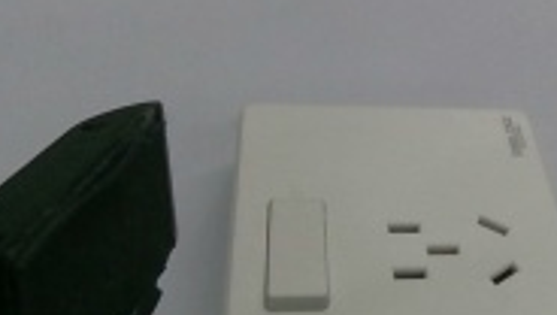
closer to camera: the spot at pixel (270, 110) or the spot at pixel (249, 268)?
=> The spot at pixel (249, 268).
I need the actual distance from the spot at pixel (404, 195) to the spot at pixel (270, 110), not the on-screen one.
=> Roughly 0.046 meters.
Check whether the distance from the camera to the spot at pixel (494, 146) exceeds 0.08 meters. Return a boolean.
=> True
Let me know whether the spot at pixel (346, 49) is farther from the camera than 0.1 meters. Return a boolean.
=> True
